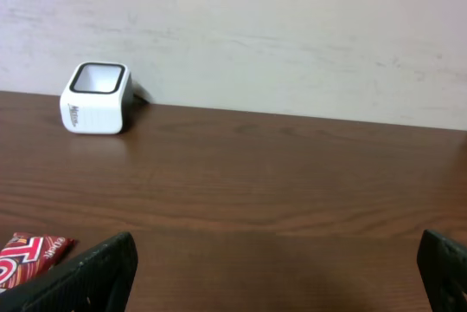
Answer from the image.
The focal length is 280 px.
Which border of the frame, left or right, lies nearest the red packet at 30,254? left
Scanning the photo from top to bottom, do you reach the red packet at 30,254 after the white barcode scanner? yes
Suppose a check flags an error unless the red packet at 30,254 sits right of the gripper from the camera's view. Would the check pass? no
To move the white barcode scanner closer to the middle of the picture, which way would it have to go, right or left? right
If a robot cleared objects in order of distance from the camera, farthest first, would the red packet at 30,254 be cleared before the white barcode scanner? no
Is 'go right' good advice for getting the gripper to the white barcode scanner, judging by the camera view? no
